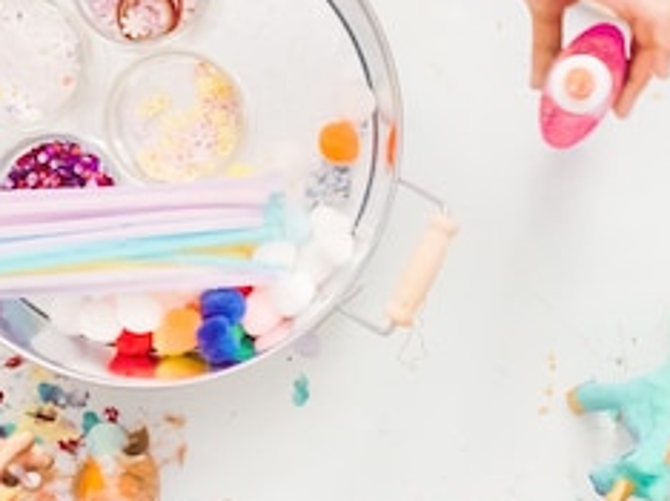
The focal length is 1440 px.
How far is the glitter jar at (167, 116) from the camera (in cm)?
108.5
